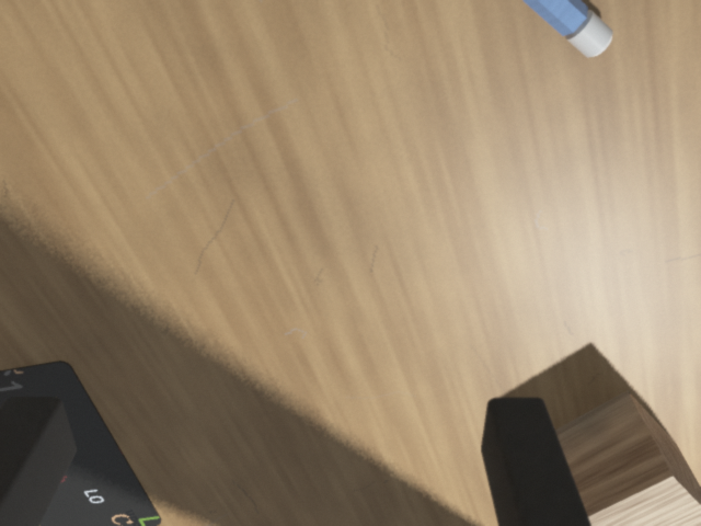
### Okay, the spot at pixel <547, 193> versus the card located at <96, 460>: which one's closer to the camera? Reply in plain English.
From the camera's viewpoint, the closer of the spot at pixel <547, 193> and the card located at <96, 460> is the spot at pixel <547, 193>.

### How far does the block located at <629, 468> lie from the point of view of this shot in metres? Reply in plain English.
Relative to the camera, the block located at <629, 468> sits at a depth of 0.190 metres.

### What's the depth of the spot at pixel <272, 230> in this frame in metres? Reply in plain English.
The depth at the spot at pixel <272, 230> is 0.177 metres.

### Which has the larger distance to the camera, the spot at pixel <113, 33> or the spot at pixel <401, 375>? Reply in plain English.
Of the spot at pixel <113, 33> and the spot at pixel <401, 375>, the more distant from the viewpoint is the spot at pixel <401, 375>.

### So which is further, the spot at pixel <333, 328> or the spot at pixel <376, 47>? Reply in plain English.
For the spot at pixel <333, 328> versus the spot at pixel <376, 47>, the deeper object is the spot at pixel <333, 328>.

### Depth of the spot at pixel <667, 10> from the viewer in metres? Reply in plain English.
The camera is separated from the spot at pixel <667, 10> by 0.145 metres.

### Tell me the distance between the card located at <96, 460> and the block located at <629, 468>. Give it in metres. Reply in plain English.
The direct distance between the card located at <96, 460> and the block located at <629, 468> works out to 0.180 metres.

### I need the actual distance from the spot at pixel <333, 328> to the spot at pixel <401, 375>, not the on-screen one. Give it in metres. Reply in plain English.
Going straight from the spot at pixel <333, 328> to the spot at pixel <401, 375> covers 0.029 metres.

